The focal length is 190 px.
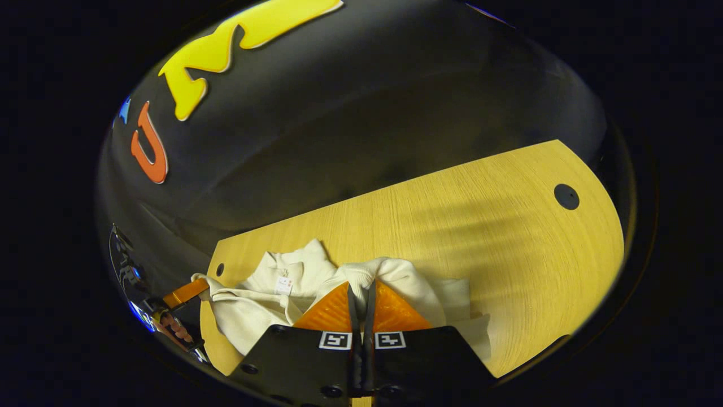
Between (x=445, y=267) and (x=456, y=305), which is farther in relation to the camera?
(x=445, y=267)

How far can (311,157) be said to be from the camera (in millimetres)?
291

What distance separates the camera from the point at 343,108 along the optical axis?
219 mm

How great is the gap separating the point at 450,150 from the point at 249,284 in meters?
0.487

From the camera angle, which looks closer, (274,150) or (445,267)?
(445,267)

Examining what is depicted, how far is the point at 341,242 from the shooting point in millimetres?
297

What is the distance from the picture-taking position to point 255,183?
33.4 cm

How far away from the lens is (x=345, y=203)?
36.3 centimetres

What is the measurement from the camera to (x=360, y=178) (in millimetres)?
329

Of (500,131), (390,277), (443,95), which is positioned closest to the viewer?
(390,277)

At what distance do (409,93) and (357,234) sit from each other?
0.259 metres

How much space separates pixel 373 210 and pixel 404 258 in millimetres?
119

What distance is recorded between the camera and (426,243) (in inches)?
9.04

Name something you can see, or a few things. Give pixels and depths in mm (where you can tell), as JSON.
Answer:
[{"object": "sweater", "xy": [248, 314]}, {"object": "table", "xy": [480, 254], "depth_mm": 184}]

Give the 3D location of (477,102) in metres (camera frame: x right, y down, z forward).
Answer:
(0.176, -0.183, 0.189)

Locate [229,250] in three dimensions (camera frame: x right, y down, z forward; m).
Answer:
(-0.438, 0.157, 0.466)

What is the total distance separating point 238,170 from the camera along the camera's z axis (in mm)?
303

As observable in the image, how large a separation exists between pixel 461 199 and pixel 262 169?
1.176 feet
